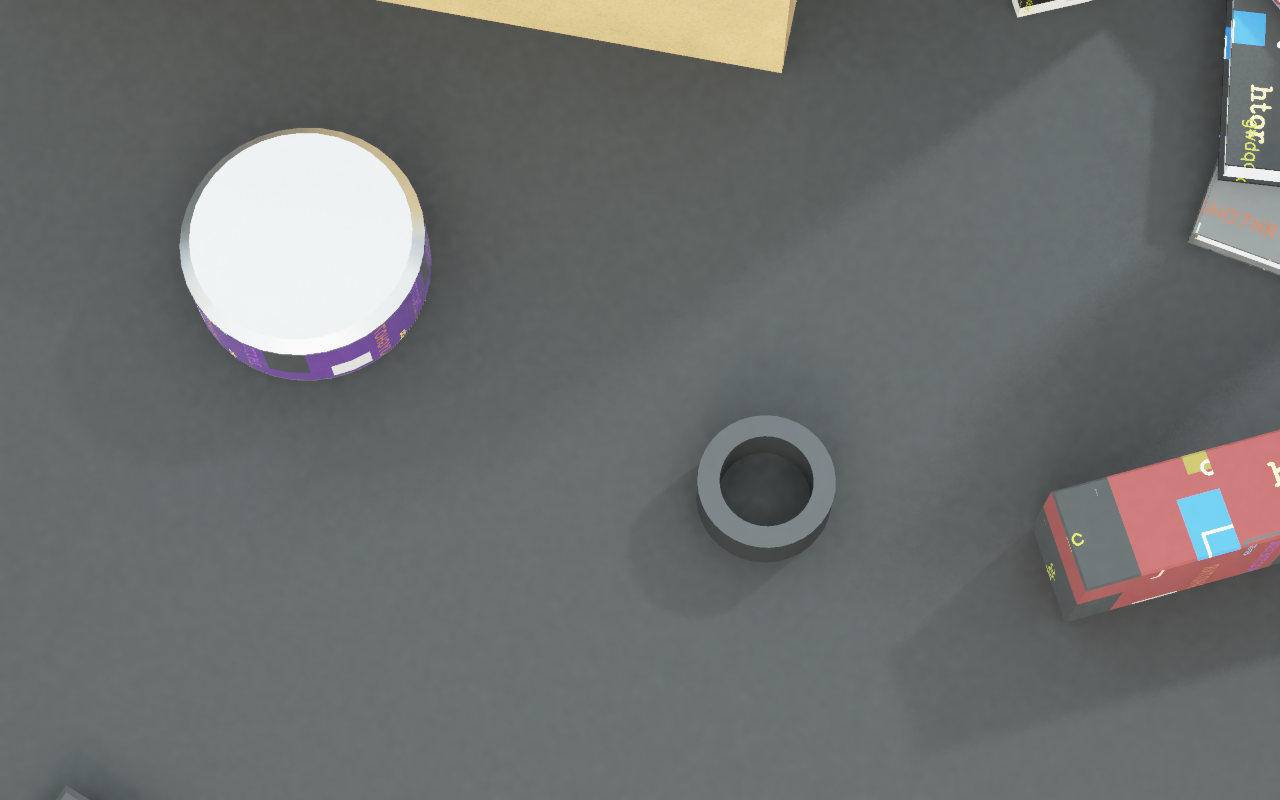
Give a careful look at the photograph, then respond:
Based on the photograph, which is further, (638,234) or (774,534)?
(638,234)

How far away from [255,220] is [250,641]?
0.475ft

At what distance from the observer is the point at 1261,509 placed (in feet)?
2.656

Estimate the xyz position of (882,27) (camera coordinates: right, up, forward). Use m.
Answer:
(0.090, 0.138, 0.916)

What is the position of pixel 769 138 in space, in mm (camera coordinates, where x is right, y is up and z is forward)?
(47, 95, 901)

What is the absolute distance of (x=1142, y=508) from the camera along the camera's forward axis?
31.89 inches

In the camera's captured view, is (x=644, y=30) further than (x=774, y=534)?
Yes

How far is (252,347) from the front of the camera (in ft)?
2.769

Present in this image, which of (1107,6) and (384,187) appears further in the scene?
(1107,6)

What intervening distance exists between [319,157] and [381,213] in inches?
1.21

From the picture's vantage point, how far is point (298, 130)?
0.867m

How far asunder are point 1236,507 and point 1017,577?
8.0 cm

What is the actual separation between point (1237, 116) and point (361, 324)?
318mm

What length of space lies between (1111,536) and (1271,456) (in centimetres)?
6.1

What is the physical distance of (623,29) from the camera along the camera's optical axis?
0.902 m

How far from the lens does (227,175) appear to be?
859 millimetres

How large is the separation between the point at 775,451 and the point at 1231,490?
0.155 meters

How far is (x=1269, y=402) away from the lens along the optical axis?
0.868m

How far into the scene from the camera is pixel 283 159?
861mm

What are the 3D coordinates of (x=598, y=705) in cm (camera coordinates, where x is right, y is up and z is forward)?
(-1.4, -10.3, 83.4)

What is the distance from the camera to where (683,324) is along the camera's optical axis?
87.8 centimetres
